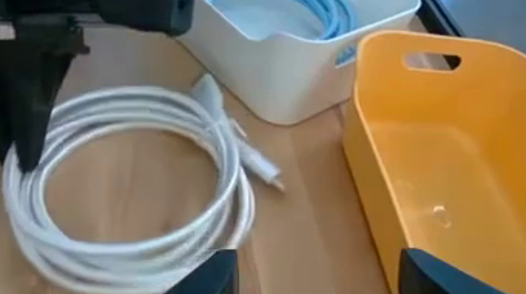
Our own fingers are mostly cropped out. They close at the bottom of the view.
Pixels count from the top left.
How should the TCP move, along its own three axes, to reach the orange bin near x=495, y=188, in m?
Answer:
right by 0.15 m, down by 0.07 m and forward by 0.26 m
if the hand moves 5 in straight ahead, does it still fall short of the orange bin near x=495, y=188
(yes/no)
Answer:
yes
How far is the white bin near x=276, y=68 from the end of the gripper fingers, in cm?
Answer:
24 cm
